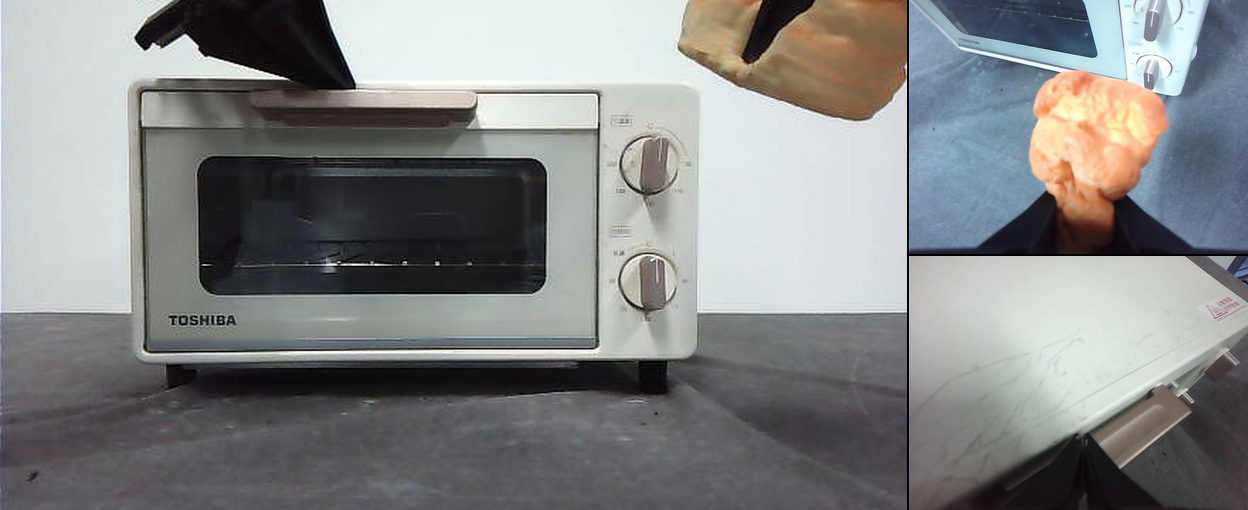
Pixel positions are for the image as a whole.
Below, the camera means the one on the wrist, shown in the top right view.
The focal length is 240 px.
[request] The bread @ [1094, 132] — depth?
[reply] 8.4 centimeters
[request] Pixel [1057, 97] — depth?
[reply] 9.0 centimeters
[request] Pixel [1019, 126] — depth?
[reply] 35.6 centimeters
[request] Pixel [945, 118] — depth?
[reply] 39.3 centimeters
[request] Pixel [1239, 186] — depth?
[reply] 26.2 centimeters
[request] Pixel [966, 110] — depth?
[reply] 38.9 centimeters
